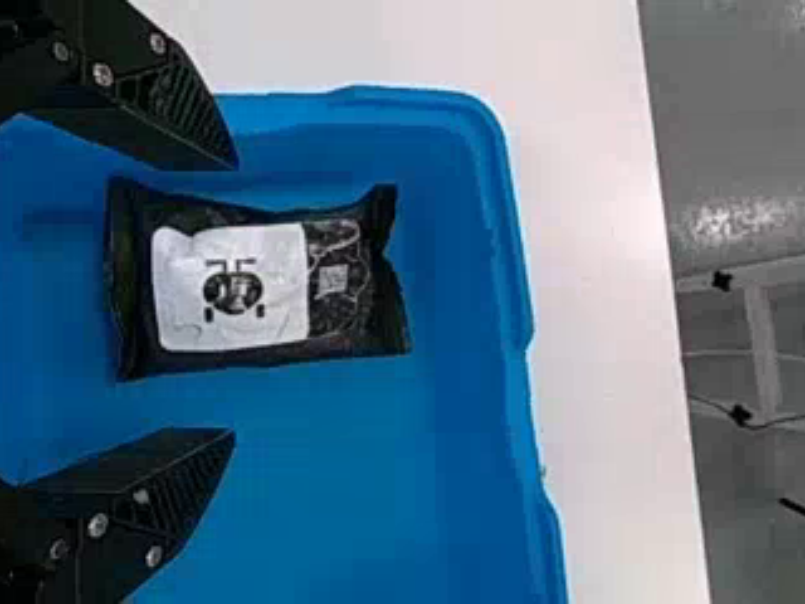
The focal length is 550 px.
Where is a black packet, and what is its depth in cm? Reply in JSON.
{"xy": [250, 288], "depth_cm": 23.8}
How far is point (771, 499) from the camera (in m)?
1.615
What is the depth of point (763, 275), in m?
0.998
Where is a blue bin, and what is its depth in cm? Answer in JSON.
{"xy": [383, 507], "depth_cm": 30.2}
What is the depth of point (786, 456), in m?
1.651
